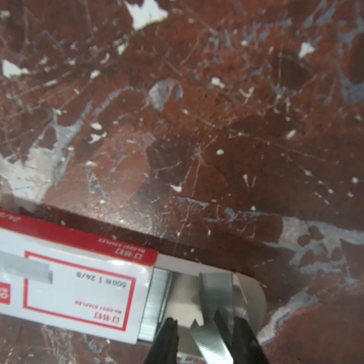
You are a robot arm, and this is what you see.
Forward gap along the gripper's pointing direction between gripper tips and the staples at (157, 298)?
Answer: 8 mm
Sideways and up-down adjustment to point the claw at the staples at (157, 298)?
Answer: left: 17 mm; up: 8 mm
